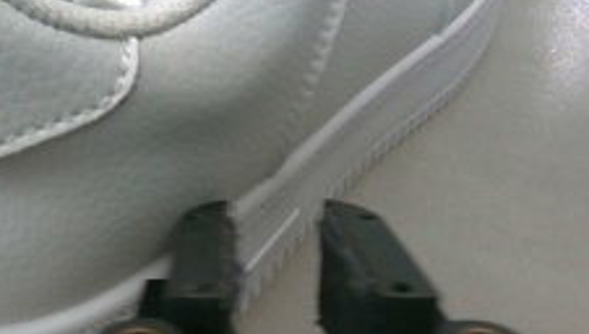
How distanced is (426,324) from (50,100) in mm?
56

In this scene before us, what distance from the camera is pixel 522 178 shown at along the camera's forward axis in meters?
0.180

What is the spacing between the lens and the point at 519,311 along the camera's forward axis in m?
0.151

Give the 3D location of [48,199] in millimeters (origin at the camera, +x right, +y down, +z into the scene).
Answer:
(-35, 5, 77)

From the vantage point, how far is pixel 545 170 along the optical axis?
0.593 ft

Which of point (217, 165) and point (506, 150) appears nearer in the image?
point (217, 165)

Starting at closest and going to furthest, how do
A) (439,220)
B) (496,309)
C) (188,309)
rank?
(188,309), (496,309), (439,220)

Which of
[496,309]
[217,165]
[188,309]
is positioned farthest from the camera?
[496,309]

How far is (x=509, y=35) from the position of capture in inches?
8.87

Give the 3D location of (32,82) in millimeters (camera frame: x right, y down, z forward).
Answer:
(-33, -11, 70)

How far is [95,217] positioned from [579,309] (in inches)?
4.96

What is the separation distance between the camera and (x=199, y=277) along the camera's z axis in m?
0.072

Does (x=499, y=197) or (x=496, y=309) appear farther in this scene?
(x=499, y=197)

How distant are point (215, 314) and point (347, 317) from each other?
19 mm

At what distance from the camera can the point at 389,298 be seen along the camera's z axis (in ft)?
0.230

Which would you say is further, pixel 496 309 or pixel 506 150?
pixel 506 150

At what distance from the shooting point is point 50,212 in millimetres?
78

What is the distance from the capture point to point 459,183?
180mm

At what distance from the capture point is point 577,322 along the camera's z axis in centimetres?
14.8

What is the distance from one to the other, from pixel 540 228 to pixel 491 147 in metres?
0.033

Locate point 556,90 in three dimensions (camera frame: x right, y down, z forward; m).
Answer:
(0.087, -0.025, 0.204)

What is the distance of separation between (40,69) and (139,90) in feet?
0.044
